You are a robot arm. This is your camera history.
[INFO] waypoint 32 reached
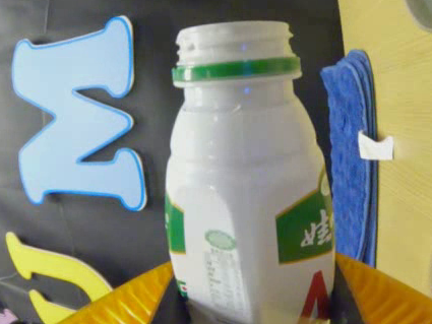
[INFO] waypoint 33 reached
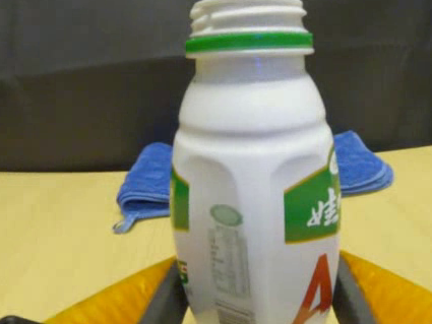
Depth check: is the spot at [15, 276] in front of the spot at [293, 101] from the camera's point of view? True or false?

false

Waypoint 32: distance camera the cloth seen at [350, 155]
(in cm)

40.8cm

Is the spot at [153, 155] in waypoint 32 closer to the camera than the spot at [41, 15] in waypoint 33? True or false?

false

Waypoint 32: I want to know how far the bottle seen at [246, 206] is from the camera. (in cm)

9.0cm

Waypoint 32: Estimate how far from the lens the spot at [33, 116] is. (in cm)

59.4cm

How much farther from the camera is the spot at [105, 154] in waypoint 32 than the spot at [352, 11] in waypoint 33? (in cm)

17.2cm

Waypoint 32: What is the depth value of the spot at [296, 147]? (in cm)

9.2cm

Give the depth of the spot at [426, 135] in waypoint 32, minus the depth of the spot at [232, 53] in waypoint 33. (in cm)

16.1cm

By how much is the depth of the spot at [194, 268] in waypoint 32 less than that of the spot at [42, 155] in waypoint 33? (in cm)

38.3cm

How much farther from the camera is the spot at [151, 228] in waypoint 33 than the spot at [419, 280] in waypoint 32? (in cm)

8.8cm

